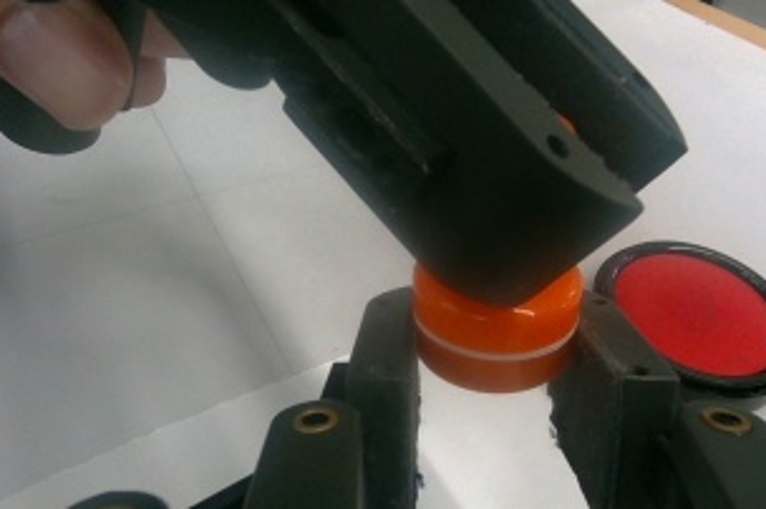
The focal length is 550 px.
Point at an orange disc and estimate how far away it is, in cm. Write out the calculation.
Pixel: (492, 346)
Endpoints: (416, 328), (572, 330)
Size in pixels = √((572 - 416)² + (330 - 328)²) = 156 px
Real size ≈ 2.0 cm
Depth = focal length · real size / size in pixels = 550 · 2.0 / 156 = 7.1 cm
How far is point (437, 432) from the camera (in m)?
0.16
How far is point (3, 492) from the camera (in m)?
0.14
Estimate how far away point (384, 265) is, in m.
0.20
